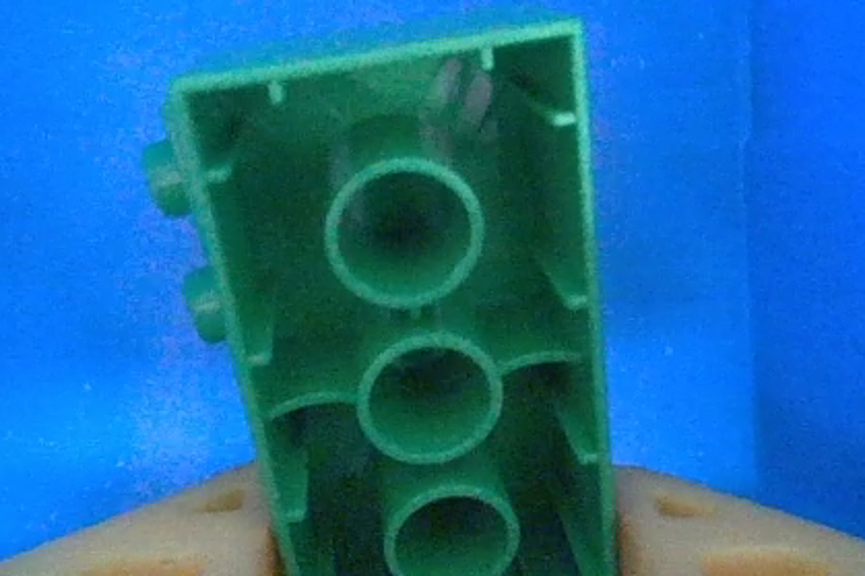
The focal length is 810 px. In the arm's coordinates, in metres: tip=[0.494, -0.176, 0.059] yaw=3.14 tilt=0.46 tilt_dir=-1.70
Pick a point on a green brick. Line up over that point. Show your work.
Green brick: pixel (422, 370)
Going straight down, the gripper lands at: (450, 512)
Gap right in the picture ≈ -0.004 m
Gap up in the picture ≈ 0.017 m
Picture right, in the arm's axes = (cos(yaw), sin(yaw)) = (cos(3.14), sin(3.14)) = (-1.000, 0.002)
Picture up, in the arm's axes = (-sin(yaw), cos(yaw)) = (-0.002, -1.000)
Move = gap right × picture right + gap up × picture up = -0.004 × (-1.000, 0.002) + 0.017 × (-0.002, -1.000) = (0.004, -0.017) m
Goal = tip + move = (0.494, -0.176) + (0.004, -0.017) = (0.498, -0.193) m
Distance to move = √(0.004² + (-0.017)²) = 0.017 m
Lined up before moving (within 0.02 m)? 0.017 < 0.02, so yes
